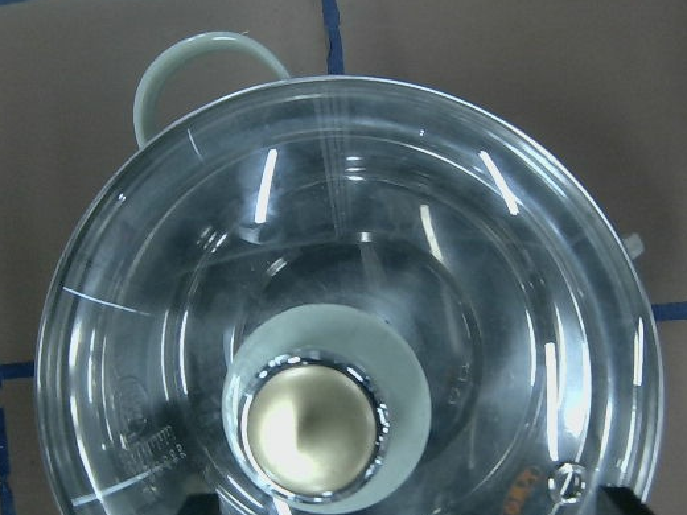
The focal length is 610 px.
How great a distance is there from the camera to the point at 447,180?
261mm

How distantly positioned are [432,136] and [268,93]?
66mm

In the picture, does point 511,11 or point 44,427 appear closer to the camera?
point 44,427

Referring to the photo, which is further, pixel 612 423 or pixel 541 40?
pixel 541 40

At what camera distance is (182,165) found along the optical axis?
10.02 inches

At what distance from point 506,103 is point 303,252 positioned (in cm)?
15.2

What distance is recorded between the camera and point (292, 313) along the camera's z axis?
202mm

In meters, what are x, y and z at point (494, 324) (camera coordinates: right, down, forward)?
(0.075, 0.033, 0.299)

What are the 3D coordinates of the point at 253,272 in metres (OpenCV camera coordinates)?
(-0.046, 0.008, 0.311)

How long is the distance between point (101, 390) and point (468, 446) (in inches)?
6.90

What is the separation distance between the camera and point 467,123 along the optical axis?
0.234m

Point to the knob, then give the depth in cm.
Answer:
[313,431], 17.4 cm

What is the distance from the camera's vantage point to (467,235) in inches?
11.30

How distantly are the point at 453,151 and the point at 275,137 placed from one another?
0.243 ft

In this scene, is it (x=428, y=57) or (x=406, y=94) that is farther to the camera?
(x=428, y=57)

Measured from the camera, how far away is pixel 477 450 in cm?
30.0

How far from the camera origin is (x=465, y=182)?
254 mm

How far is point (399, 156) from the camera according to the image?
25.9 cm
